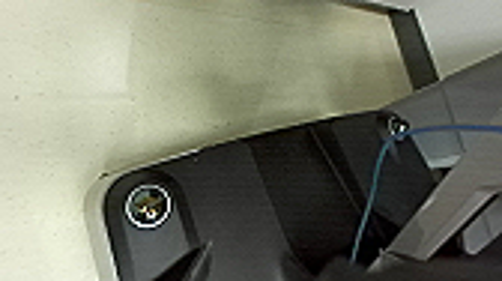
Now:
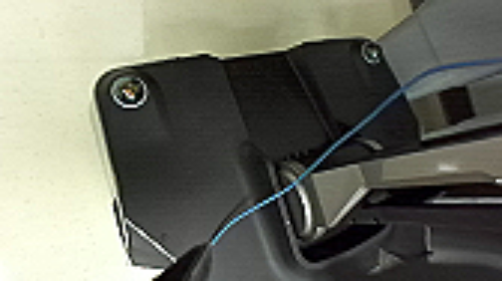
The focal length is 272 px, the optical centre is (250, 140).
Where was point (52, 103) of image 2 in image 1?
[28, 180]
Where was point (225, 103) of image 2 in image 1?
[259, 204]
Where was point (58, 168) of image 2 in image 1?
[32, 266]
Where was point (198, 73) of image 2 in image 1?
[227, 167]
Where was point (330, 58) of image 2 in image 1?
[358, 134]
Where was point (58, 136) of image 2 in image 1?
[34, 222]
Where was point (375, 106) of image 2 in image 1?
[406, 187]
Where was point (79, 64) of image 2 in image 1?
[64, 129]
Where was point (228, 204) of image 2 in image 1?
out of view
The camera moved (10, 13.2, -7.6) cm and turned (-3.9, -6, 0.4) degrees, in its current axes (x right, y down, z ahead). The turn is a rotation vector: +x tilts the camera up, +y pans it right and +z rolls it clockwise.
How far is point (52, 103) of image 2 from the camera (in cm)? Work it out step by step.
In image 1: (28, 180)
Lens distortion: small
Without the rotation = (28, 180) rotated by (3.9, 6, -0.4) degrees = (73, 160)
Disparity in y = 160 - 103 = 57 px
Pixels from centre = 160 - 140 = 20 px
Depth = (focal length * move down - pixels from centre * move ahead) / disparity = (272 * 13.2 - 20 * (-7.6)) / 57 = (3590.4 - (-152)) / 57 = 3742.4 / 57 = 65.7 cm
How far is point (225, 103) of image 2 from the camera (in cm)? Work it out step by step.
In image 1: (259, 204)
Lens distortion: small
Without the rotation = (259, 204) rotated by (3.9, 6, -0.4) degrees = (288, 185)
Disparity in y = 185 - 103 = 82 px
Pixels from centre = 185 - 140 = 45 px
Depth = (focal length * move down - pixels from centre * move ahead) / disparity = (272 * 13.2 - 45 * (-7.6)) / 82 = (3590.4 - (-342)) / 82 = 3932.4 / 82 = 48.0 cm
